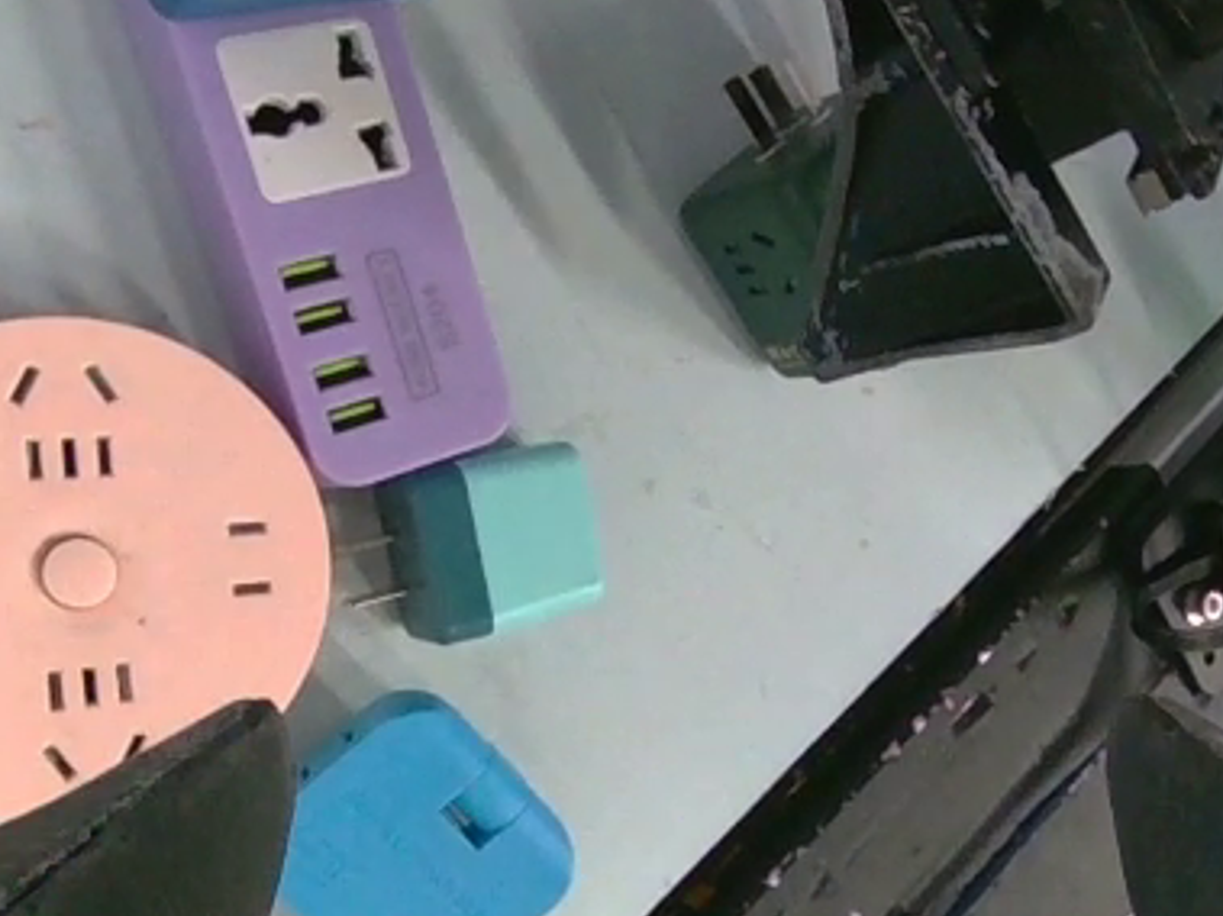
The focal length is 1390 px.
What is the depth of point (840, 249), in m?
0.297
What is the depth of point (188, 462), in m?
0.282
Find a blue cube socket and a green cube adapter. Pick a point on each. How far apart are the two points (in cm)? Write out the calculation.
Blue cube socket: pixel (430, 869), depth ~ 31.8 cm
Green cube adapter: pixel (485, 514), depth ~ 31.9 cm
Offset in the image plane ~ 8.2 cm
Depth offset = 31.9 - 31.8 = 0.1 cm
Straight-line distance = sqrt(offset in the image plane**2 + depth offset**2) = sqrt(8.2**2 + 0.1**2) = 8.2 cm
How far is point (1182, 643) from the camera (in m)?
0.477
